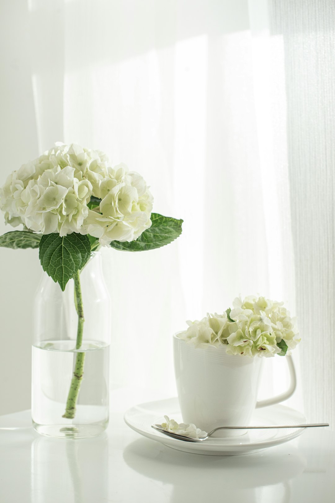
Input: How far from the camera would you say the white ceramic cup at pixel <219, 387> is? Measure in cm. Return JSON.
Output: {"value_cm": 61.9}
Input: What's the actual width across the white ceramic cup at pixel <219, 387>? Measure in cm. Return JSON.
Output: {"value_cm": 9.0}
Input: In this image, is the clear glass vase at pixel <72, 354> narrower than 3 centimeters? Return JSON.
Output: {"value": false}
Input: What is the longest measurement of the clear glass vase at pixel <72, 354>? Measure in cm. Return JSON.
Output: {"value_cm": 16.8}
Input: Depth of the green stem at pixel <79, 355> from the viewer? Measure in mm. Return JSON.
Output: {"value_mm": 666}
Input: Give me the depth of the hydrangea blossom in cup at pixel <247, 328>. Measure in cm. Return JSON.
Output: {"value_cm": 60.3}
